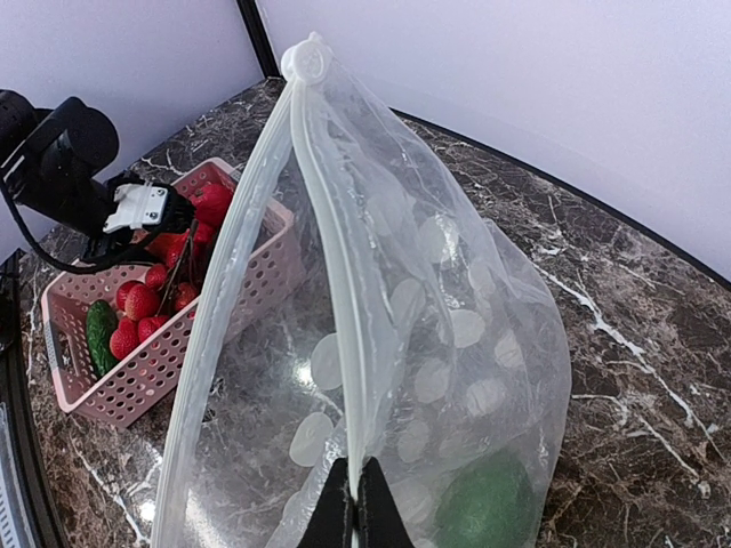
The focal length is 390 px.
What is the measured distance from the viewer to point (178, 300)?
377 mm

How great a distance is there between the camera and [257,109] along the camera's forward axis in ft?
2.35

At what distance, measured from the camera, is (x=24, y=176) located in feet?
0.78

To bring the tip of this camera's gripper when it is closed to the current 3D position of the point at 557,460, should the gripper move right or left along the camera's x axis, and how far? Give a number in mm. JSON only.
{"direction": "right", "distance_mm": 161}

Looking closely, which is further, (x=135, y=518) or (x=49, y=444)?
(x=49, y=444)

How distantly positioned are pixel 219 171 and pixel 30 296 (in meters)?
0.44

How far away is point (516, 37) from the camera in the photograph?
1.226 ft

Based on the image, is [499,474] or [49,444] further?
[49,444]

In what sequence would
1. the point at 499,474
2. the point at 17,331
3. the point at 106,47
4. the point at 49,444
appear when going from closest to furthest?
the point at 499,474 < the point at 49,444 < the point at 17,331 < the point at 106,47

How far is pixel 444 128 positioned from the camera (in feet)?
1.87

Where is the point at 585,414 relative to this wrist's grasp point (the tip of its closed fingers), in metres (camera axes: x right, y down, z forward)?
(0.193, 0.066, 0.181)

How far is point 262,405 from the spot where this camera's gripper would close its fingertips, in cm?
29.8

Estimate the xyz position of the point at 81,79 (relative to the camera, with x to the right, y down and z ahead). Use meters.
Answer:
(-0.540, -0.386, 0.576)

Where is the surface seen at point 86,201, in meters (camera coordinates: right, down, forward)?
(-0.256, -0.070, 0.308)

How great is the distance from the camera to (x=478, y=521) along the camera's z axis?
0.23 meters

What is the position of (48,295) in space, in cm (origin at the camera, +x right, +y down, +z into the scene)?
(-38.2, 2.5, 38.5)

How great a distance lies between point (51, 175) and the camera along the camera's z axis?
255 mm

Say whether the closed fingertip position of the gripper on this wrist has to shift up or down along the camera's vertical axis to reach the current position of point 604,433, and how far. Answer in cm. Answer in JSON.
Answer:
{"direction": "down", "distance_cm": 8.0}

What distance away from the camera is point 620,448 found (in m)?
0.25

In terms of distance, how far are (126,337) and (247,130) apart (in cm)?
46.2

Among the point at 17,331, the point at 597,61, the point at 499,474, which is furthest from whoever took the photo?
the point at 17,331

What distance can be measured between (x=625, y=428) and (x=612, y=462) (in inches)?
1.27

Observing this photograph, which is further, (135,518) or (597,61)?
(597,61)

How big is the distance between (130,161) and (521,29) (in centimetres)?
78.3

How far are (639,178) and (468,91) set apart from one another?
0.839 feet

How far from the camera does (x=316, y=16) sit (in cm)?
61.0

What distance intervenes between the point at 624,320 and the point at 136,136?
0.90 m
